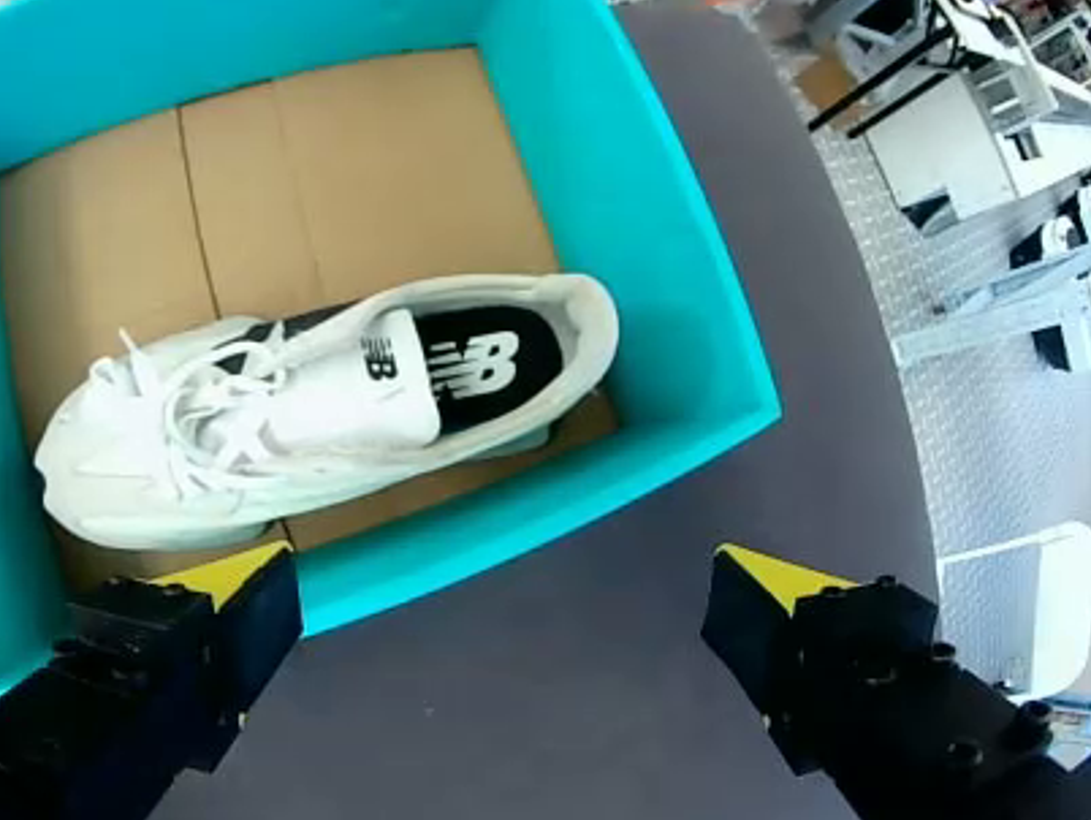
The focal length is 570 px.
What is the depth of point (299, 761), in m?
0.260
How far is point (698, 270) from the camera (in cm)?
24.6
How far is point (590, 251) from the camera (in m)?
0.325
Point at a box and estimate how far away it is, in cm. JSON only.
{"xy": [175, 25], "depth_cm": 23.4}
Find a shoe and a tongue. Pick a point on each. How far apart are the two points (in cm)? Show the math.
Shoe: at (240, 424), depth ≈ 20.7 cm
Tongue: at (362, 397), depth ≈ 21.1 cm
Gap across the image ≈ 5.2 cm
Depth gap = 21.1 - 20.7 = 0.4 cm
Distance = sqrt(gap across the image^2 + depth gap^2) = sqrt(5.2^2 + 0.4^2) = 5.2 cm
